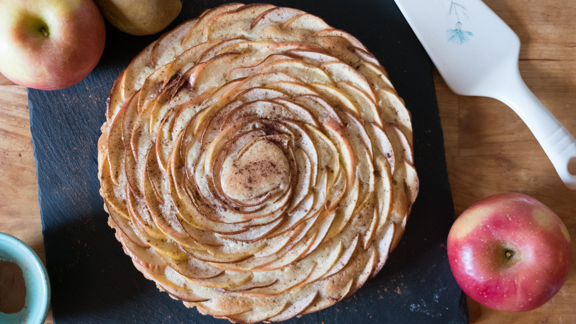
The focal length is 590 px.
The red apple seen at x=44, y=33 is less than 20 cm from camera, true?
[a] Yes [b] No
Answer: [b]
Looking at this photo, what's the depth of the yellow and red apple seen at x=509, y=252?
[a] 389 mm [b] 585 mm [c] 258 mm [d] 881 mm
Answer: [a]
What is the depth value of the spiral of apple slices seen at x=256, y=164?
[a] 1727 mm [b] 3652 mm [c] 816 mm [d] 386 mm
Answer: [d]
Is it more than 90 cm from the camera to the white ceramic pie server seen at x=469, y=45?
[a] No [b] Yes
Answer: [a]
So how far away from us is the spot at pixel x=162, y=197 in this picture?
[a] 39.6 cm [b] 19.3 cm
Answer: [a]
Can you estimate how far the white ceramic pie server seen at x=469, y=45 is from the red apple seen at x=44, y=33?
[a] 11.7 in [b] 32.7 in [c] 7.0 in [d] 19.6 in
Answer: [a]
